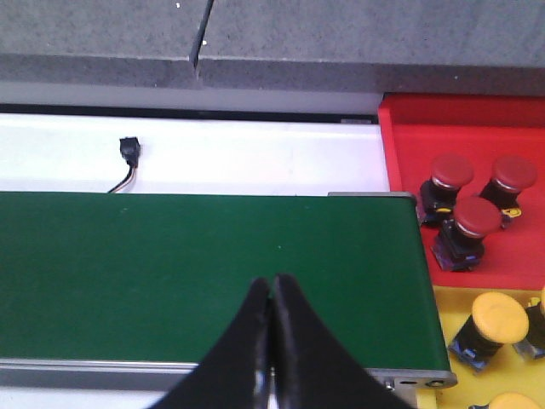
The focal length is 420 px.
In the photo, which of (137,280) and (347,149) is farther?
(347,149)

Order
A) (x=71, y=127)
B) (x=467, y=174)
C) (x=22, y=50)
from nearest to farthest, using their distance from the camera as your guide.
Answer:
(x=467, y=174)
(x=22, y=50)
(x=71, y=127)

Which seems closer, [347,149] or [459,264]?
[459,264]

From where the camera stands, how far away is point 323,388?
64mm

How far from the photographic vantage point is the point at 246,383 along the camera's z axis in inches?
2.61

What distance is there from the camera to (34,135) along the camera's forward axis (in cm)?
53.0

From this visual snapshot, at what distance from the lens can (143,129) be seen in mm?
536

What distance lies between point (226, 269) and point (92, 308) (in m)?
0.103

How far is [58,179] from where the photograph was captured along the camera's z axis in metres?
0.485

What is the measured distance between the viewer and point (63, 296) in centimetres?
32.3

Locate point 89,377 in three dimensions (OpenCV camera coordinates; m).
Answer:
(-0.134, 0.136, 0.315)

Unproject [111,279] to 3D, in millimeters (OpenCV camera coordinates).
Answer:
(-124, 66, 331)

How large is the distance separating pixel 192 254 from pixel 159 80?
24.2 cm

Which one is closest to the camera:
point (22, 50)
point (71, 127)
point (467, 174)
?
point (467, 174)

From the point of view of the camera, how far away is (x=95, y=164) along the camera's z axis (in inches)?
19.61

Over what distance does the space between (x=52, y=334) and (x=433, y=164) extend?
1.132ft

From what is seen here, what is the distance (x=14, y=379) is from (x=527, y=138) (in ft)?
1.907

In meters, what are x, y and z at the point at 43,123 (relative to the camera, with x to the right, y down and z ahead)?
(-0.290, -0.091, 0.544)

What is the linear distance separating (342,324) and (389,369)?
42mm

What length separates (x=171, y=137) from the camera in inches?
20.69

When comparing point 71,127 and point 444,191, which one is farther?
point 71,127

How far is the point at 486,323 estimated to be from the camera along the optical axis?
0.297 meters

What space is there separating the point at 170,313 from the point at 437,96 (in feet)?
1.271
